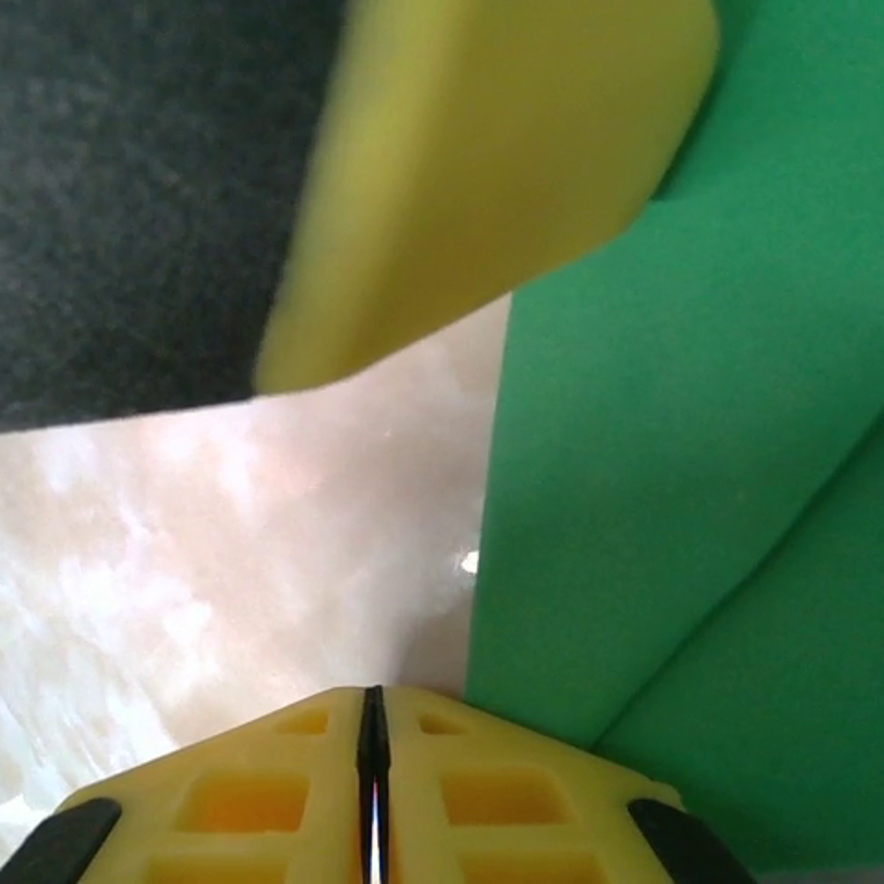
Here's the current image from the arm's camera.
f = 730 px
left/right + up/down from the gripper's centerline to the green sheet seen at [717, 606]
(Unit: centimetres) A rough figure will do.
3 to the right, 3 up
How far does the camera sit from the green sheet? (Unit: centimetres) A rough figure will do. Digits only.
6
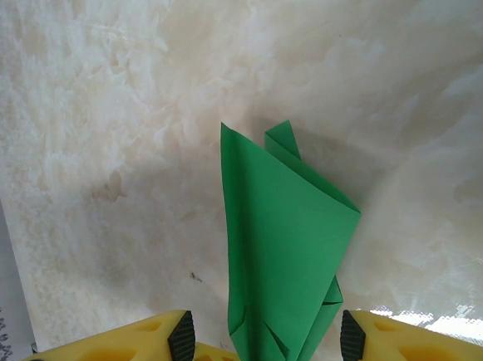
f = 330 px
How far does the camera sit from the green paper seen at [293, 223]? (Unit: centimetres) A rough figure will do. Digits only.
17
